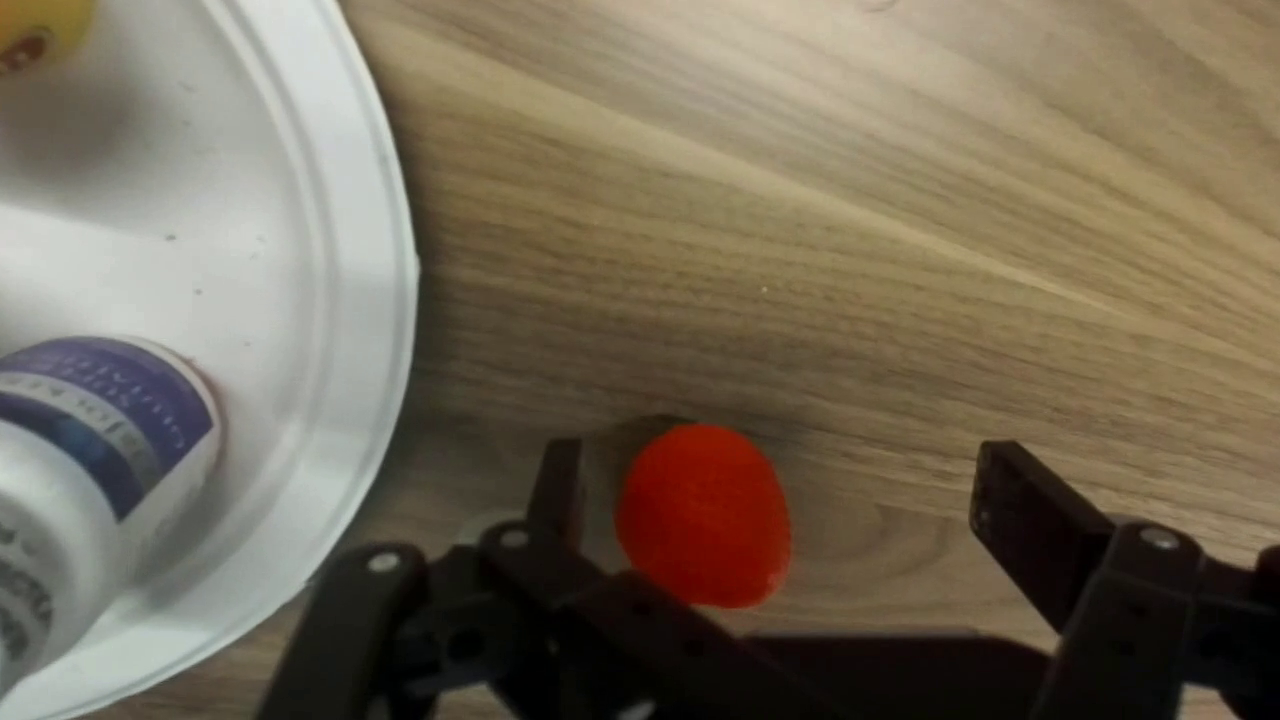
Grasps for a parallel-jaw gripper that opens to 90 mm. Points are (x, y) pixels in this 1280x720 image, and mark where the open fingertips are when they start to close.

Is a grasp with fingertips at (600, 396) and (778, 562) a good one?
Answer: Yes

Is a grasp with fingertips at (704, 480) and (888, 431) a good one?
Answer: No

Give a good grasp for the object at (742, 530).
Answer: [[581, 551], [789, 423]]

